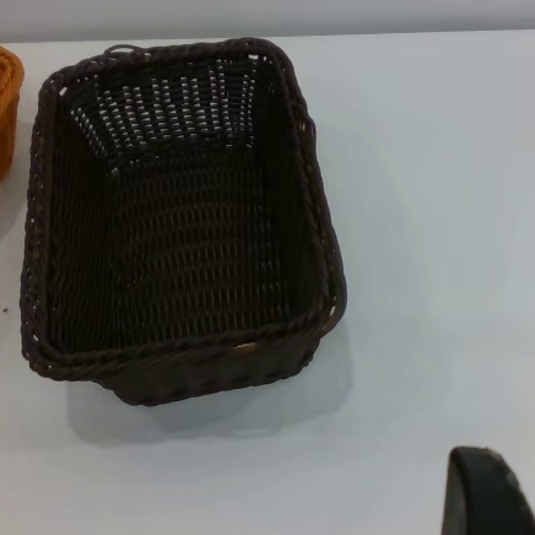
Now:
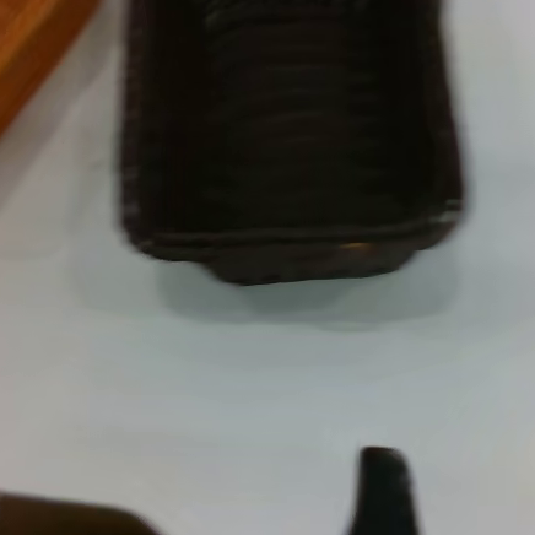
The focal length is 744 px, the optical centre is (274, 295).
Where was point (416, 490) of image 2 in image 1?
out of view
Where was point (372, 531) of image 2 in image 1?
on the gripper
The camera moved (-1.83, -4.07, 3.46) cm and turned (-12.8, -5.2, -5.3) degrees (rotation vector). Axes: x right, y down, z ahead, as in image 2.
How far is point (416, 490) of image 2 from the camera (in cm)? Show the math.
In image 1: out of view, so can't triangulate
Depth by eye: about 45.6 cm
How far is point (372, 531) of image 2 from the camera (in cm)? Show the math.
In image 1: it moves with the camera, so can't triangulate
Depth by eye: about 9.7 cm
